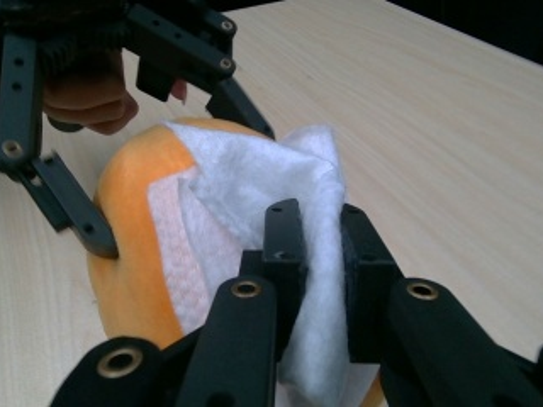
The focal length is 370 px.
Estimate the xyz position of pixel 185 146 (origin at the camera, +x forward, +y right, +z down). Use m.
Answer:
(0.123, -0.028, -0.019)

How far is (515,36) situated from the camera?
1.336m

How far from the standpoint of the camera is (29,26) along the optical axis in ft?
0.437

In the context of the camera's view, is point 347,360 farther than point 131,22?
No

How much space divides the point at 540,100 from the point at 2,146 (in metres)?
0.459

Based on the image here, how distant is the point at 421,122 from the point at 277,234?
31.1cm

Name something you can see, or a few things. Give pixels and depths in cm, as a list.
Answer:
- white wipe (255,204): 10.8 cm

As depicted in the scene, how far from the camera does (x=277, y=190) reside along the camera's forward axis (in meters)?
0.108

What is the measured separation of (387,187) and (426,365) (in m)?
0.245

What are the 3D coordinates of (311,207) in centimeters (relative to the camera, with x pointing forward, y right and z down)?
(9.5, 1.0, 0.1)

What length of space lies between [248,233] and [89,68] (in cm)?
13.4

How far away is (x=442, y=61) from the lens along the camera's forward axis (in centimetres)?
43.8

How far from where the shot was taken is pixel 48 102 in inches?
6.96

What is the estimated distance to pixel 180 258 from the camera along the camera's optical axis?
0.098 meters

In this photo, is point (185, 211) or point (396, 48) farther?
point (396, 48)

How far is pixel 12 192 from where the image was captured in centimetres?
27.8

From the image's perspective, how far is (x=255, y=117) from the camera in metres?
0.168

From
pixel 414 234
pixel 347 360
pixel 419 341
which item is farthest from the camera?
pixel 414 234
